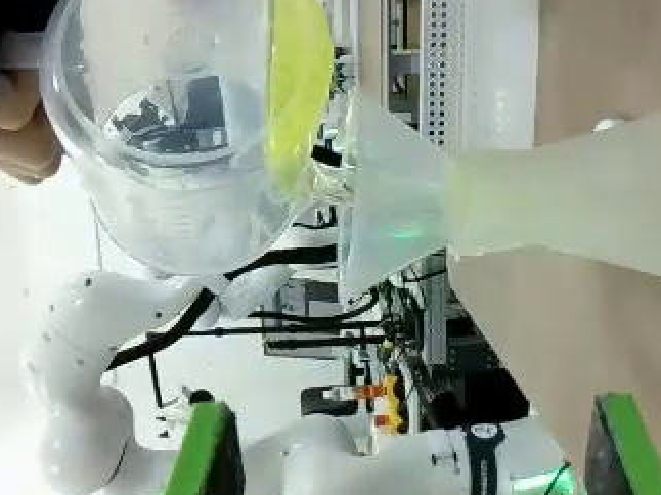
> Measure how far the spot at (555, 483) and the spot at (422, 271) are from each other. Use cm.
110.1 centimeters
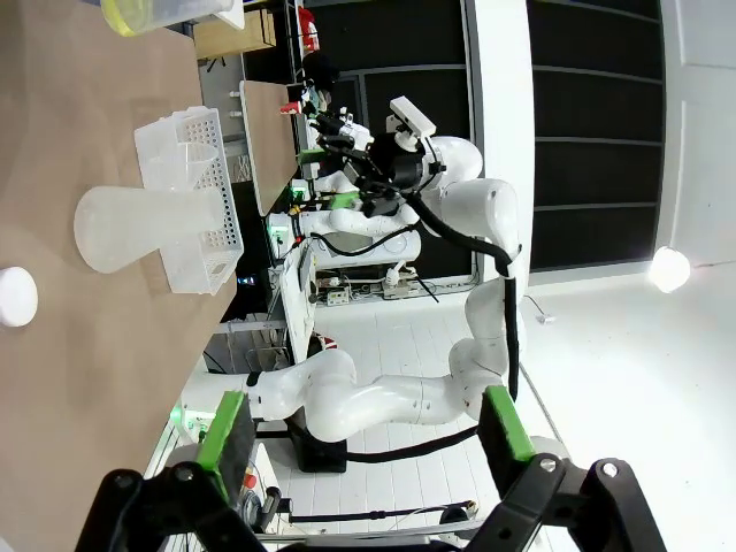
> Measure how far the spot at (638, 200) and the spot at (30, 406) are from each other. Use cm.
615.1 centimeters
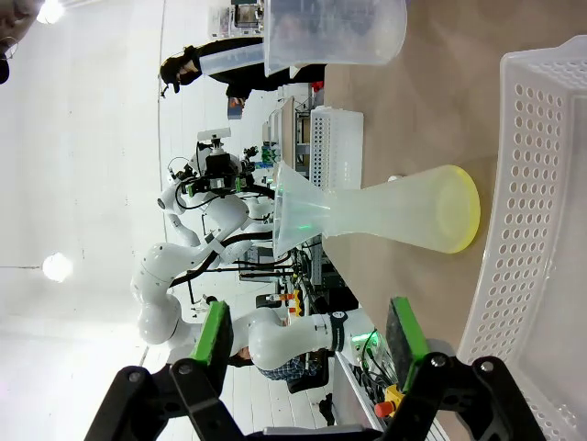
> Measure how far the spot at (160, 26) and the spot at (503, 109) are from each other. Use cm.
461.3 centimeters
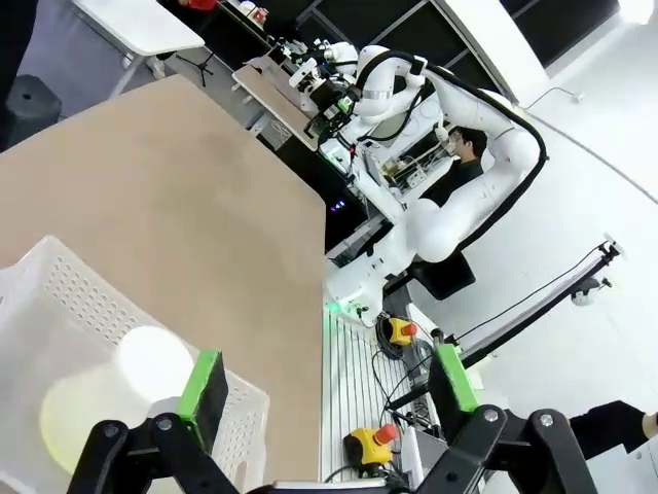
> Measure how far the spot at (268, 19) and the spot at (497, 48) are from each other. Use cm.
289.2 centimeters
